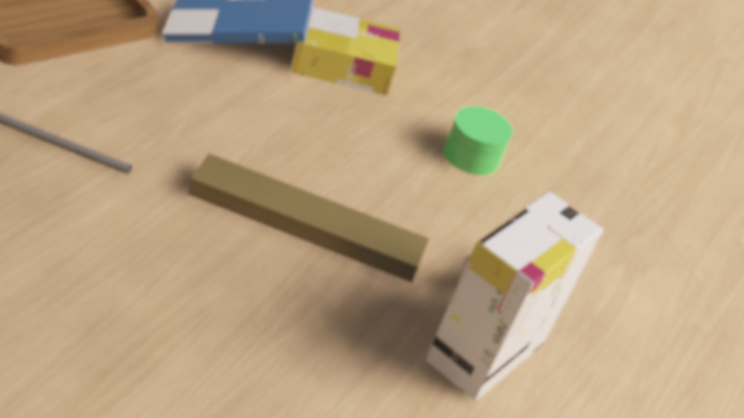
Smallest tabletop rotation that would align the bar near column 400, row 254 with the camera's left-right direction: 16 degrees
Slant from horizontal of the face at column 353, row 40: 0 degrees
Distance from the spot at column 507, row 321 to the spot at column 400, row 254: 9.7 centimetres
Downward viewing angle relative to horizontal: 40 degrees
